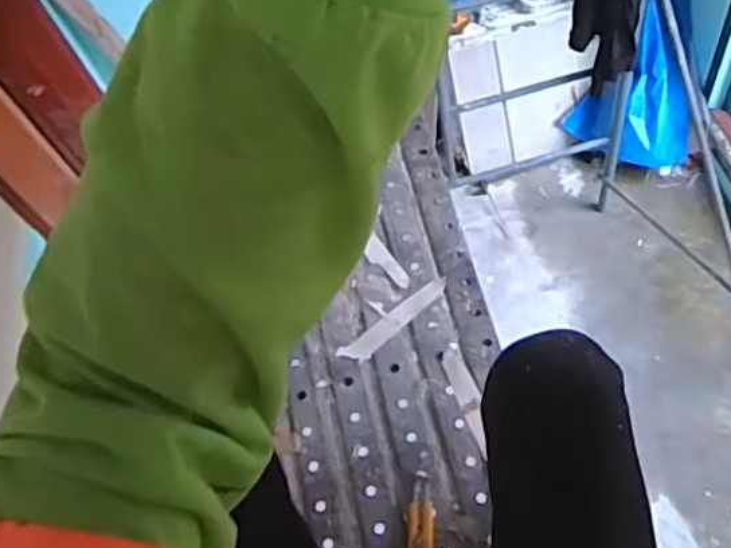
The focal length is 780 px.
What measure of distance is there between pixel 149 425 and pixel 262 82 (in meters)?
0.123

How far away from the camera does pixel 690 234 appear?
264.9cm

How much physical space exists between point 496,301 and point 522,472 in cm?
223.6

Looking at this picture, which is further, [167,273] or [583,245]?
[583,245]

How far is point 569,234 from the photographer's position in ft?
9.217

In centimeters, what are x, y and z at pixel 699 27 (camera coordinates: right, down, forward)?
(112.4, -83.4, 247.9)

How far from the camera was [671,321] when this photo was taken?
103.19 inches

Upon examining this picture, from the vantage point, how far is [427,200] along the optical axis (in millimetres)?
1217

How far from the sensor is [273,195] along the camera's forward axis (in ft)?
0.781

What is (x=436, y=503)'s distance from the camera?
1008 mm

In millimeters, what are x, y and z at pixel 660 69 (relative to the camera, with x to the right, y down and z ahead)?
(1024, -714, 2578)

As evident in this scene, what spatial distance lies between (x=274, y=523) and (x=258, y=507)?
2.3 centimetres

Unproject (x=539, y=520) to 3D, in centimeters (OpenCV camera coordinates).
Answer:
(13.5, 19.1, 59.5)

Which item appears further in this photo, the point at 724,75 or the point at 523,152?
the point at 523,152

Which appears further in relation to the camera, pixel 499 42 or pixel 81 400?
pixel 499 42

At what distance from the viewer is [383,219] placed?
47.41 inches

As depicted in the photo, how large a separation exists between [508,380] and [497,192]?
2.384m

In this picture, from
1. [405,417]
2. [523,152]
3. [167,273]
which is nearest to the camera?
[167,273]

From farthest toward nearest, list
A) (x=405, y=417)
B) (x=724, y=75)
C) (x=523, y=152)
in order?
(x=523, y=152)
(x=724, y=75)
(x=405, y=417)

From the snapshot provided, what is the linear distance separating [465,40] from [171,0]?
8.356ft

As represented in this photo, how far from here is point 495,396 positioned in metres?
0.614

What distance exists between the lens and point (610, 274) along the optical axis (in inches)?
107.49

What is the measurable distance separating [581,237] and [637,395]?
1.998ft
